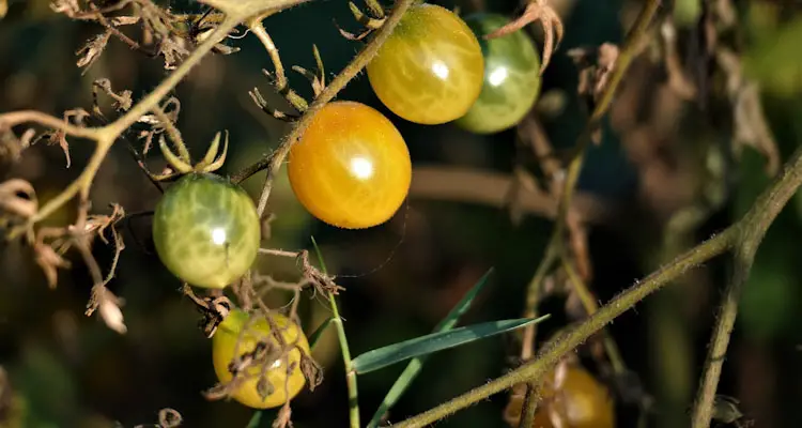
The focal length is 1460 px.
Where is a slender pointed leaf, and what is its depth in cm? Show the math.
Location: (434, 342)
Opposite edges: (351, 366), (548, 315)
Apparent span = √((548 − 351)² + (366 − 315)²) = 203 px
True span ≈ 4.0 cm
Depth = focal length × true span / apparent span = 1460 × 4.0 / 203 = 28.8 cm
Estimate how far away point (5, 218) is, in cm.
25.1
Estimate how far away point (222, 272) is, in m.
0.259
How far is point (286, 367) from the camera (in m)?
0.279
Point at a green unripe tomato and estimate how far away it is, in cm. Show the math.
Location: (503, 77)
Opposite edges: (498, 131), (507, 18)
Apparent span = √((507 − 498)² + (131 − 18)²) = 113 px
True span ≈ 2.5 cm
Depth = focal length × true span / apparent span = 1460 × 2.5 / 113 = 32.3 cm
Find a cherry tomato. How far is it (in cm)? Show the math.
Location: (350, 166)
Opposite edges: (328, 104), (372, 226)
Apparent span = √((372 − 328)² + (226 − 104)²) = 130 px
True span ≈ 2.5 cm
Depth = focal length × true span / apparent span = 1460 × 2.5 / 130 = 28.1 cm
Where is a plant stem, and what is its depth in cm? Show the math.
Location: (579, 330)
Opposite edges: (396, 426), (736, 233)
Apparent span = √((736 − 396)² + (426 − 233)²) = 391 px
True span ≈ 7.7 cm
Depth = focal length × true span / apparent span = 1460 × 7.7 / 391 = 28.8 cm
